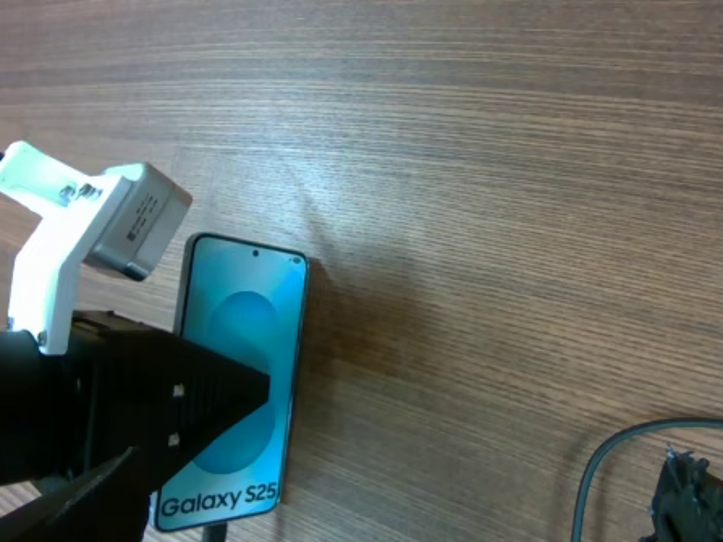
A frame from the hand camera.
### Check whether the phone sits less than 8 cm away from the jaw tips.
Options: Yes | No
No

